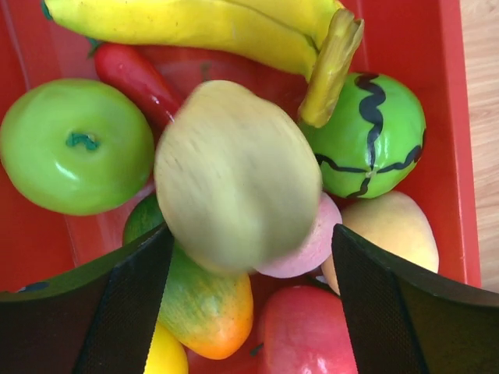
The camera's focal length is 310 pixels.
Prompt: So in this frame, is the red tray at [413, 39] off to the left or the right of the gripper?
Response: Right

Prompt: Up or down: where is the pale yellow fruit at [238, 178] in the image relative to the red tray at [413, 39]?
Response: Down

Prompt: If the robot picked up the pale yellow fruit at [238, 178], which horizontal direction would it need to carry it to reach the red tray at [413, 39]?
Response: Right

Prompt: With the camera as the reference point, is the pale yellow fruit at [238, 178] farther or closer than the red tray at [413, 39]?
Response: Closer

